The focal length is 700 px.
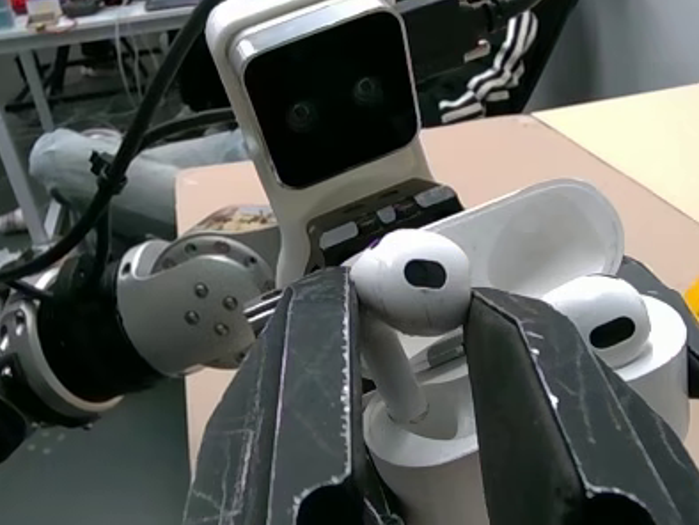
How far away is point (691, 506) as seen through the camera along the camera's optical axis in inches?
2.36

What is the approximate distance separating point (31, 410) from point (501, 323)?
0.267 m

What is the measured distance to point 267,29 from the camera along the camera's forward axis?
0.164 metres

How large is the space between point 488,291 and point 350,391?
1.33 inches

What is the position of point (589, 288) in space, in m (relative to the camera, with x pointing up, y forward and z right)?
(-0.004, 0.116, 0.040)

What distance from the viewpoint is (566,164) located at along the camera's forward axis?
656 mm

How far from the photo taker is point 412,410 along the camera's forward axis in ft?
0.368

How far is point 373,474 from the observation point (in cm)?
11.6

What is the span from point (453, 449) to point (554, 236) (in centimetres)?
5.2

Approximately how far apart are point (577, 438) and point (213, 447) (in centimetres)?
3.3

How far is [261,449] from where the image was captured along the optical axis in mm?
62

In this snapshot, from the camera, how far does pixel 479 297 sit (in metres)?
0.094

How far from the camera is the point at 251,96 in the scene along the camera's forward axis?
0.543 ft

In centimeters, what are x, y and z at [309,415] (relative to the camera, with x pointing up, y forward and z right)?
(-1.4, 6.4, -0.4)

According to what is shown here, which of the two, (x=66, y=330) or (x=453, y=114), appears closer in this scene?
(x=66, y=330)

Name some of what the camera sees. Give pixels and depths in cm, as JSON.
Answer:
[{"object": "earbuds", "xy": [407, 279], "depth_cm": 9.4}]

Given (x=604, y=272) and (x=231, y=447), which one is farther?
(x=604, y=272)

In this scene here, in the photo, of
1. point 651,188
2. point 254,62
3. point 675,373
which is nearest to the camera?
point 675,373
